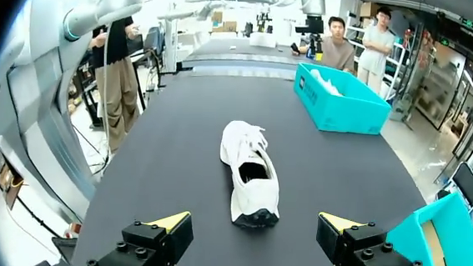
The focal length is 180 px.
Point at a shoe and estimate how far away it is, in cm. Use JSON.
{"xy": [244, 144], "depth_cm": 35.9}
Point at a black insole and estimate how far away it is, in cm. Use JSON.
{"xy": [251, 171], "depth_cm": 34.8}
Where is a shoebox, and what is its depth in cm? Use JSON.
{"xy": [356, 111], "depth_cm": 52.3}
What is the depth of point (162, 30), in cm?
154.0
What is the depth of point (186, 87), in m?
0.757
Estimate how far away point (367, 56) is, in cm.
176.2
